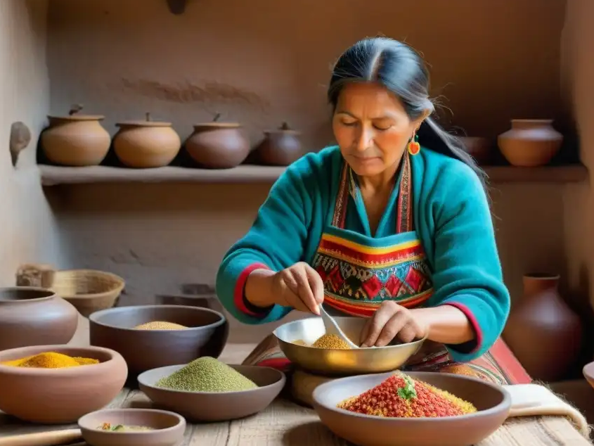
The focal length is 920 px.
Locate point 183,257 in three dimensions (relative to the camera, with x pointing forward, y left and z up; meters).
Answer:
(4.33, 0.53, -0.16)

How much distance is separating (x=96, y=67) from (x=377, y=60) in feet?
8.10

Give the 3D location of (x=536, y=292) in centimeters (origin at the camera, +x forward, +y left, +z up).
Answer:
(383, -100, -29)

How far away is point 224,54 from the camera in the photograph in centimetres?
421

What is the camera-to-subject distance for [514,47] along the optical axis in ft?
13.8

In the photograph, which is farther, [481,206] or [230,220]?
[230,220]

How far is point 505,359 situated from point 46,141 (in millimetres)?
2434

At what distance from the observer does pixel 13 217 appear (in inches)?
137

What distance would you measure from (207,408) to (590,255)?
2.68m

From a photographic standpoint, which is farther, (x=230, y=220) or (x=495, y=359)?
(x=230, y=220)

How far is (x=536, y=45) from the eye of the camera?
421 cm

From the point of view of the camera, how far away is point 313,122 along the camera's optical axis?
4.28 meters

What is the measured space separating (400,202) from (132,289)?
2.46 m

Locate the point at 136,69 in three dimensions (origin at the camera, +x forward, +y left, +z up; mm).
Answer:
(4231, 739, 705)

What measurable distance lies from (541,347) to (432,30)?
1.51m

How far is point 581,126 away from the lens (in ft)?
13.0

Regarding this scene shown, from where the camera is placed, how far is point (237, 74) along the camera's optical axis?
4.23 metres

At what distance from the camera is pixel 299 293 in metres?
1.83

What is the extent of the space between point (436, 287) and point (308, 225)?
14.6 inches

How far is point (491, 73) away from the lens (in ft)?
13.8

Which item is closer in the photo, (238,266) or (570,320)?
(238,266)
